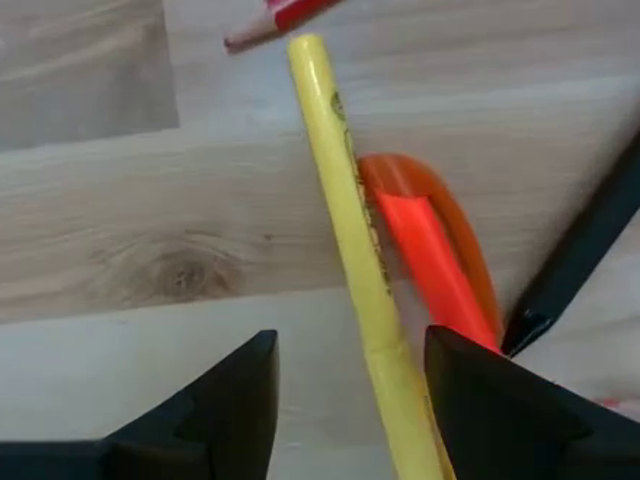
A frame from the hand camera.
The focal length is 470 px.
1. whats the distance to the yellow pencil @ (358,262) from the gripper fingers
2.0 cm
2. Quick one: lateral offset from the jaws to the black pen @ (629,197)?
6.8 cm right
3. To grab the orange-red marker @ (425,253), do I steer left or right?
right
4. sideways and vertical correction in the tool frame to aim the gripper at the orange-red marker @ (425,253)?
1.8 cm right; 2.0 cm up
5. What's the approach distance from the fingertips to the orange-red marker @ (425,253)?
1.0 cm
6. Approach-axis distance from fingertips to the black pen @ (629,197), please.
1.5 cm
